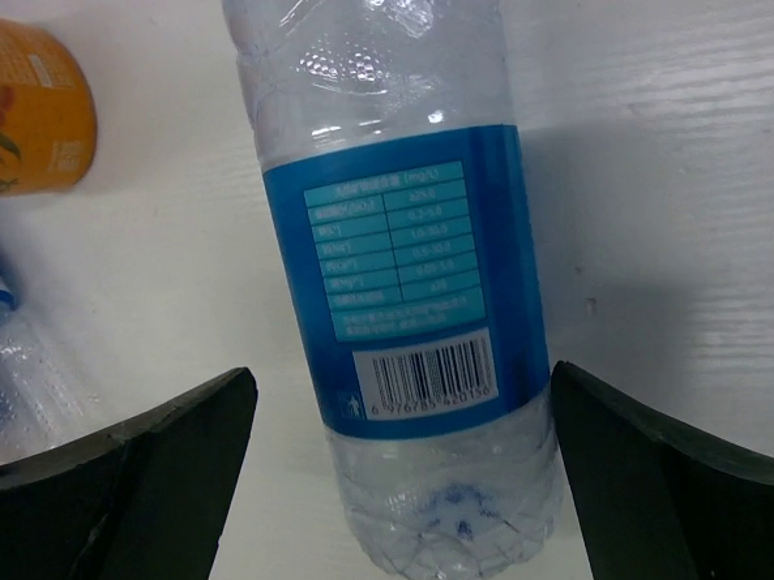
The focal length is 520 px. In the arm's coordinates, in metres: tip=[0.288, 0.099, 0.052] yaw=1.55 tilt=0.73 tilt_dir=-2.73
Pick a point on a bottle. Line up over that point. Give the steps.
Bottle: pixel (379, 98)
Going straight down, the gripper lands at: (402, 378)
Gap right in the image ≈ 0.010 m (measured in the arm's xy plane; from this camera angle, the point appears left of the landing spot)
Gap up in the image ≈ 0.070 m
Image right, in the arm's axes = (cos(yaw), sin(yaw)) = (cos(1.55), sin(1.55)) = (0.021, 1.000)
Image up, in the arm's axes = (-sin(yaw), cos(yaw)) = (-1.000, 0.021)
Move = gap right × image right + gap up × image up = 0.010 × (0.021, 1.000) + 0.070 × (-1.000, 0.021) = (-0.070, 0.011) m
Goal = tip + move = (0.288, 0.099) + (-0.070, 0.011) = (0.218, 0.110) m
Length of the move = √((-0.070)² + 0.011²) = 0.071 m
Already lined up (within 0.02 m)? 0.071 ≥ 0.02, so no
